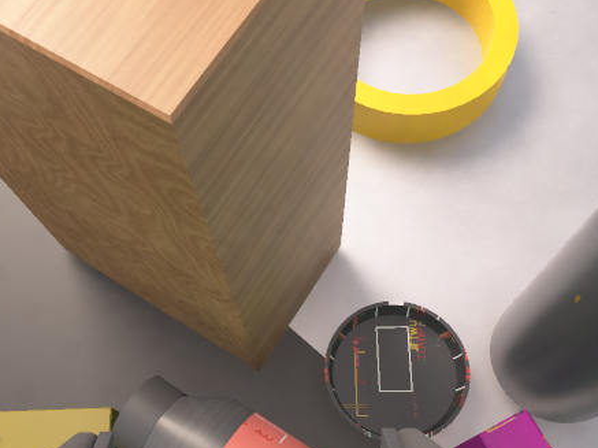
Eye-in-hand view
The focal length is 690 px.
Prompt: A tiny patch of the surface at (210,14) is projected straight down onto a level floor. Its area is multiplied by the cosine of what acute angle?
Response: About 0°.

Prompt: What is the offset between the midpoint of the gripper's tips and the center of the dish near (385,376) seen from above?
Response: About 2.5 inches.

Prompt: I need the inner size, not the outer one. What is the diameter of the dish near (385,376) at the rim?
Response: About 2.1 inches.

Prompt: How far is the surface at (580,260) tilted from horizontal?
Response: About 90°.

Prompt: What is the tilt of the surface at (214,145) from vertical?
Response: About 0°.

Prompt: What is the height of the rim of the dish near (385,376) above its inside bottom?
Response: About 0.3 inches.

